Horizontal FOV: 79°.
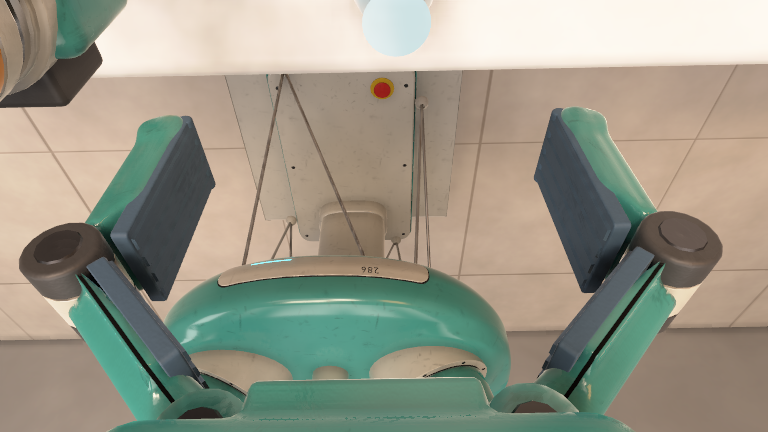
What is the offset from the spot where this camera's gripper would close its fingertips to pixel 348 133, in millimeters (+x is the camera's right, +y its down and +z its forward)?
(-74, -159, 881)

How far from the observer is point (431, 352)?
60.4cm

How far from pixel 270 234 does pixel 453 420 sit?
5.112ft

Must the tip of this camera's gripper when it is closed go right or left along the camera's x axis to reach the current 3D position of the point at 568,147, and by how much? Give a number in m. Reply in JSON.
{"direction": "right", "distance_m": 0.049}

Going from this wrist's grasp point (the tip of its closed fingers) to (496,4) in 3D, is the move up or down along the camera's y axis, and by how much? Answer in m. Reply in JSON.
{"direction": "up", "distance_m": 0.115}

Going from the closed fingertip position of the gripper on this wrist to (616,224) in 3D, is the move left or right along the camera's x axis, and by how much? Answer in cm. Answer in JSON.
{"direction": "right", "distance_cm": 5.0}

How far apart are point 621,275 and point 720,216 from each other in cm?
178.4

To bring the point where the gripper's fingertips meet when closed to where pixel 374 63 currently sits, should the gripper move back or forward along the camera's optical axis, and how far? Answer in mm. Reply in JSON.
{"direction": "forward", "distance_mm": 194}

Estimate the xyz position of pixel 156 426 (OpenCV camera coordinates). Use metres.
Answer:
(-0.028, 0.025, 0.057)

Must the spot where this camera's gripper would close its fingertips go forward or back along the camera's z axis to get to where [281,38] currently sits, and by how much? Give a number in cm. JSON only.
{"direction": "forward", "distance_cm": 17.9}

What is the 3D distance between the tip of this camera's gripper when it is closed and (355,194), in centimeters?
101.2

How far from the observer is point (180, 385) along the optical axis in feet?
0.26

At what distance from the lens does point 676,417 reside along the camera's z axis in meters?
1.75

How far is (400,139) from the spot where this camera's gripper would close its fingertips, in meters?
0.91

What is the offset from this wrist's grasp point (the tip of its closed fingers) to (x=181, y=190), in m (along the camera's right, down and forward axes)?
(-0.048, 0.014, -0.016)

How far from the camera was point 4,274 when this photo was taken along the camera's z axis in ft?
5.59

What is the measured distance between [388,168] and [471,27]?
778 mm

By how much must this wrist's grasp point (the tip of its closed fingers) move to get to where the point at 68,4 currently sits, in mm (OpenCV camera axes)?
(-95, -45, 10)

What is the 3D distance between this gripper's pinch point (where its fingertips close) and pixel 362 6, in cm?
13.6

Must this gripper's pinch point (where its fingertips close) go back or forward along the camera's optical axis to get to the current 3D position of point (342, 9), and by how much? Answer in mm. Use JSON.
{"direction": "forward", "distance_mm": 166}
